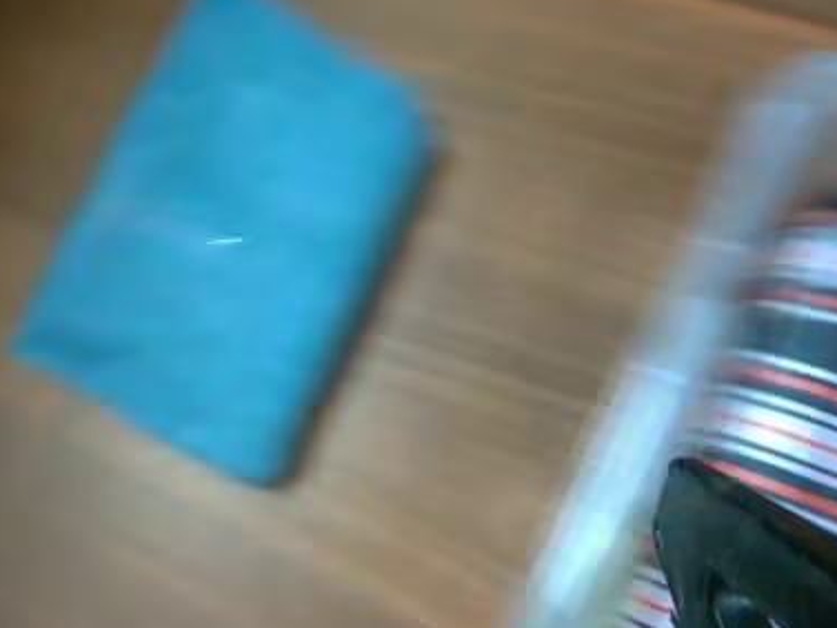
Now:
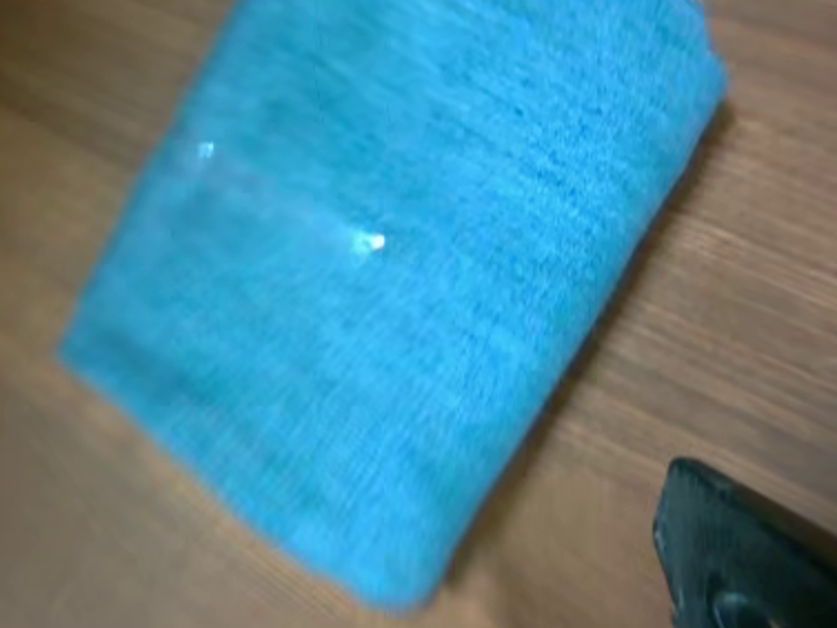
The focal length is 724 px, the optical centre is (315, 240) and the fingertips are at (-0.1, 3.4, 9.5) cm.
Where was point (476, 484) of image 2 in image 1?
[308, 388]
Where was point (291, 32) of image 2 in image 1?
[164, 116]
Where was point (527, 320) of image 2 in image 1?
[329, 281]
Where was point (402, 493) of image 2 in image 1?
[261, 402]
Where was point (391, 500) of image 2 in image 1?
[254, 407]
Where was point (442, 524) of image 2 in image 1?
[290, 419]
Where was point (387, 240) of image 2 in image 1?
[239, 240]
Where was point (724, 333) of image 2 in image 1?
[456, 288]
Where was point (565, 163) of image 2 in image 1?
[341, 183]
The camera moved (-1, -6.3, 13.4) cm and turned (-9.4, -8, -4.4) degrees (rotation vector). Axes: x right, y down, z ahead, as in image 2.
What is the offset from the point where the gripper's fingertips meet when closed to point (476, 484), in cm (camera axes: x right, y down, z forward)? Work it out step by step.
In image 1: (308, 388)
Lens distortion: small
Without the rotation = (308, 388) rotated by (9.4, 8, 4.4) degrees = (402, 271)
Disparity in y = 271 - 484 = -213 px
Pixels from centre = 271 - 240 = 31 px
Depth = (focal length · move down - pixels from centre · move ahead) / disparity = (724 · (-6.3) - 31 · 13.4) / (-213) = (-4561.2 - 415.4) / (-213) = -4976.6 / (-213) = 23.4 cm
Right of the camera = (x - centre x) · depth / focal length = (476 - 315) · 23.4 / 724 = 5.2 cm
Down from the camera = (y - centre y) · depth / focal length = (484 - 240) · 23.4 / 724 = 7.9 cm
Offset = (right, down, depth) - fingertips = (5.2, 7.9, 23.4) - (-0.1, 3.4, 9.5) = (5.3, 4.5, 13.9) cm
Would closing now pinch that exact spot? no
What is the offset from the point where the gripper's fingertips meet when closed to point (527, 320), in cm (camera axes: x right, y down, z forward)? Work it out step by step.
In image 1: (329, 281)
Lens distortion: small
Without the rotation = (329, 281) rotated by (9.4, 8, 4.4) degrees = (433, 166)
Disparity in y = 166 - 320 = -154 px
Pixels from centre = 166 - 240 = -74 px
Depth = (focal length · move down - pixels from centre · move ahead) / disparity = (724 · (-6.3) - (-74) · 13.4) / (-154) = (-4561.2 - (-991.6)) / (-154) = -3569.6 / (-154) = 23.2 cm
Right of the camera = (x - centre x) · depth / focal length = (527 - 315) · 23.2 / 724 = 6.8 cm
Down from the camera = (y - centre y) · depth / focal length = (320 - 240) · 23.2 / 724 = 2.6 cm
Offset = (right, down, depth) - fingertips = (6.8, 2.6, 23.2) - (-0.1, 3.4, 9.5) = (6.9, -0.8, 13.7) cm
Would closing now pinch that exact spot? no
